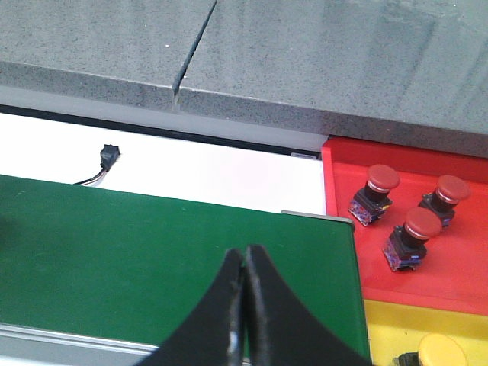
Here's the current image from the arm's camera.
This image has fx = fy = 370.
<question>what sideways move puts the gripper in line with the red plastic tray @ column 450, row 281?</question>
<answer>right: 9.2 in</answer>
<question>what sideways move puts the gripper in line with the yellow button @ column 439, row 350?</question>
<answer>right: 6.0 in</answer>
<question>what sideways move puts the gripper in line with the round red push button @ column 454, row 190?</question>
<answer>right: 9.4 in</answer>
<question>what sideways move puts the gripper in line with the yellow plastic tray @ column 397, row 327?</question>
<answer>right: 6.1 in</answer>
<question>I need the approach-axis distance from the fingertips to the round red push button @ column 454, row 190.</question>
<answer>11.9 in</answer>
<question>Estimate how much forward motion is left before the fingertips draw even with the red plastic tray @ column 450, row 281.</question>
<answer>10.5 in</answer>
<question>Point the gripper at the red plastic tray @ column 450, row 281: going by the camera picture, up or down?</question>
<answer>down</answer>
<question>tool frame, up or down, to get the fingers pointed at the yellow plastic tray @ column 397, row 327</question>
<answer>down</answer>
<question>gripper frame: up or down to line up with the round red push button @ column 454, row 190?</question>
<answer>down</answer>
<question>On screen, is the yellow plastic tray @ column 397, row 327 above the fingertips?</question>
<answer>no</answer>
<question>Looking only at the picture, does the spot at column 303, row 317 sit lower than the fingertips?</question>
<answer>yes</answer>
